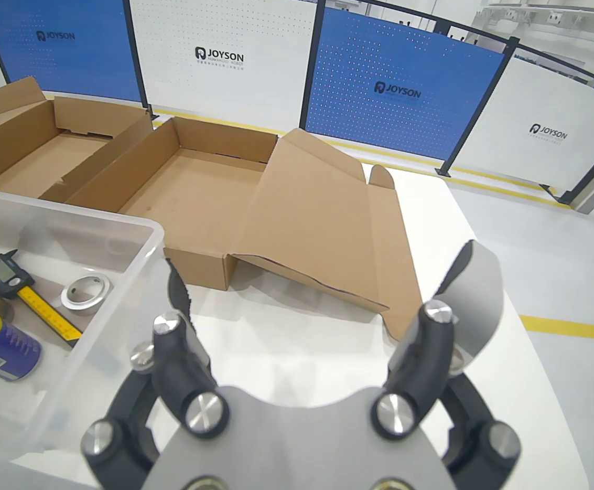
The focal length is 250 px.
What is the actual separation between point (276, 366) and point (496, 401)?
0.251 m

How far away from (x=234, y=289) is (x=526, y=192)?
3163 millimetres

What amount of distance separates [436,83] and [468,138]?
0.607m

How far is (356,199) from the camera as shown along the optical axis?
46.1cm

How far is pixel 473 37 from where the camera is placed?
1785mm

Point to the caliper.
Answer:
(7, 275)

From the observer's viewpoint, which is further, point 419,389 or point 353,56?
point 353,56

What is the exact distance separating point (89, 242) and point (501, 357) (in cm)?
51.3

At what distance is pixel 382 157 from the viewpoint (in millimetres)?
2383

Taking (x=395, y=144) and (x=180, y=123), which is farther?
(x=395, y=144)

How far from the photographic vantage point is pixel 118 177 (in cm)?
37.5

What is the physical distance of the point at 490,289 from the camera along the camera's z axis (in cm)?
8.0

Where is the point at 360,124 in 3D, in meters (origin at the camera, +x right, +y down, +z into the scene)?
(0.595, -1.116, 2.275)

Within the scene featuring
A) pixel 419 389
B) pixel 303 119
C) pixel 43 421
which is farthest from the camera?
pixel 303 119

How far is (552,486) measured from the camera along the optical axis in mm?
207

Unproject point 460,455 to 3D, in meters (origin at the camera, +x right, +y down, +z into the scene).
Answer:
(0.044, 0.056, 0.062)

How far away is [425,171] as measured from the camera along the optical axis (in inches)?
91.30

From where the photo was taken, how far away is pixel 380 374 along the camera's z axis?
0.890 feet
